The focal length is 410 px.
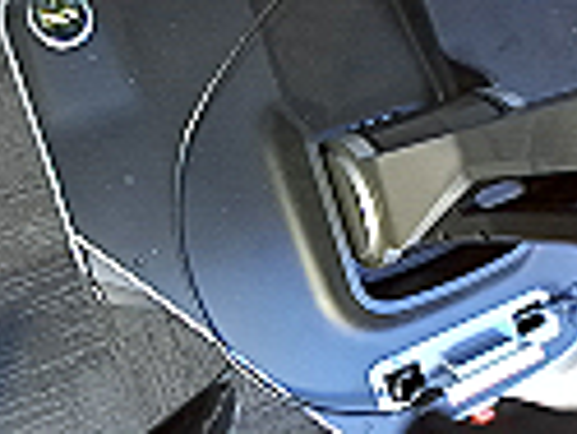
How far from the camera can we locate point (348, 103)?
1.505 ft

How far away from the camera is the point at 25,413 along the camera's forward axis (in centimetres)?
60.7

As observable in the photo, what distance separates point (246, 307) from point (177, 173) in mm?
141

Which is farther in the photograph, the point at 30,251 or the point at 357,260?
the point at 30,251

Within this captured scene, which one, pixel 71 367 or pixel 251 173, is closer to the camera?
pixel 251 173

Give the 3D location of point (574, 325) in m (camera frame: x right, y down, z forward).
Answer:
(0.317, 0.120, 0.455)

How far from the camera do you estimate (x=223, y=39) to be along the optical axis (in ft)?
1.35

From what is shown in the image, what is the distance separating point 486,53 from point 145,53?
369mm

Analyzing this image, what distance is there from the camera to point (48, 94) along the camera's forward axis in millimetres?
372

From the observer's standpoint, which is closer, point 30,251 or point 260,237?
point 260,237

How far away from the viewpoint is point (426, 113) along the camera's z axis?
1.197 ft

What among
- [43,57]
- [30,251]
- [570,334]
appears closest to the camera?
[43,57]

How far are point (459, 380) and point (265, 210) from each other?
0.853 feet

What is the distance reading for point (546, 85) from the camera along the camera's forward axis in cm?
48.6

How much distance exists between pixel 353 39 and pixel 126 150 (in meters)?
0.28

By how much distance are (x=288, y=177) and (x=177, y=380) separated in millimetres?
441

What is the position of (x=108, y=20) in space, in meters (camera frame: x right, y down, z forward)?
(-0.168, -0.183, 0.389)

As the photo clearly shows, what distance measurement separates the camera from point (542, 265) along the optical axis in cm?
45.5

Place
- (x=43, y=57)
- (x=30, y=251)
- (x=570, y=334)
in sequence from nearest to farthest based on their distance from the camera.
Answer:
(x=43, y=57)
(x=570, y=334)
(x=30, y=251)

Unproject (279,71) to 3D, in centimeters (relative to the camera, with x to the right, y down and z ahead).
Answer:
(-1.0, -15.6, 45.0)

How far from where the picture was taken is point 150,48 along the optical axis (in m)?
0.40

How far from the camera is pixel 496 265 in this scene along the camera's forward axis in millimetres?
415
